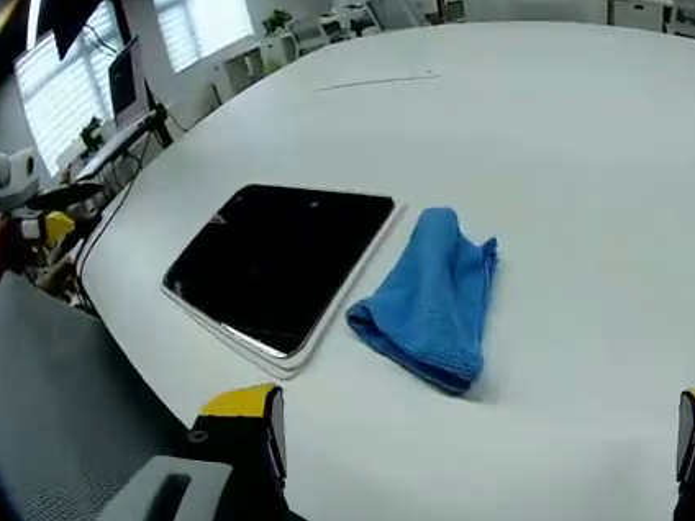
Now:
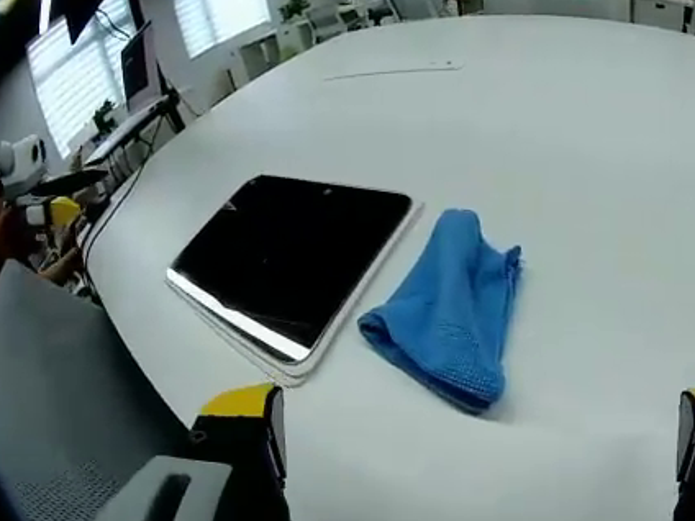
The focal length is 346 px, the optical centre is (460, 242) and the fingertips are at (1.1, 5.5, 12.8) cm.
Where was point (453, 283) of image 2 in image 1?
[434, 274]
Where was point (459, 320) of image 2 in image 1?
[440, 307]
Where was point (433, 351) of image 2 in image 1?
[416, 334]
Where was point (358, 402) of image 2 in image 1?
[348, 389]
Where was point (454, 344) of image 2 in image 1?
[436, 328]
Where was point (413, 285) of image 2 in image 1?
[397, 278]
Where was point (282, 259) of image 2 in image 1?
[272, 263]
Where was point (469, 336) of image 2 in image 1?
[449, 321]
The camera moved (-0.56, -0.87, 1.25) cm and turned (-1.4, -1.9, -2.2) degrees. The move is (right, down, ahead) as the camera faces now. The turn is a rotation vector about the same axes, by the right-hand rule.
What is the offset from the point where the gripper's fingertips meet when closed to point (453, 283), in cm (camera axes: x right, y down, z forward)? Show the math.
In image 1: (434, 274)
Lens distortion: small
With the camera's turn undone = (434, 274) rotated by (1.4, 1.9, 2.2) degrees = (445, 265)
Shift in y = 265 - 283 = -18 px
Pixels from centre = 265 - 242 = 23 px
Depth = (focal length · move down - pixels from centre · move ahead) / shift = (346 · (-0.87) - 23 · 1.25) / (-18) = (-301.02 - 28.75) / (-18) = -329.77 / (-18) = 18.3 cm
Right of the camera = (x - centre x) · depth / focal length = (453 - 460) · 18.3 / 346 = -0.4 cm
Down from the camera = (y - centre y) · depth / focal length = (283 - 242) · 18.3 / 346 = 2.2 cm
From the fingertips = (right, down, depth) - fingertips = (-0.4, 2.2, 18.3) - (1.1, 5.5, 12.8) = (-1.5, -3.3, 5.5) cm
Would closing now pinch that exact spot? no
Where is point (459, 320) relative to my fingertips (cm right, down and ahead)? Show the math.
In image 1: (440, 307)
Lens distortion: small
With the camera's turn undone = (440, 307) rotated by (1.4, 1.9, 2.2) degrees = (449, 298)
Shift in y = 298 - 320 = -22 px
Pixels from centre = 298 - 242 = 56 px
Depth = (focal length · move down - pixels from centre · move ahead) / shift = (346 · (-0.87) - 56 · 1.25) / (-22) = (-301.02 - 70) / (-22) = -371.02 / (-22) = 16.9 cm
Right of the camera = (x - centre x) · depth / focal length = (459 - 460) · 16.9 / 346 = 0.0 cm
Down from the camera = (y - centre y) · depth / focal length = (320 - 242) · 16.9 / 346 = 3.8 cm
From the fingertips = (right, down, depth) - fingertips = (0.0, 3.8, 16.9) - (1.1, 5.5, 12.8) = (-1.1, -1.7, 4.1) cm
Would closing now pinch that exact spot? no
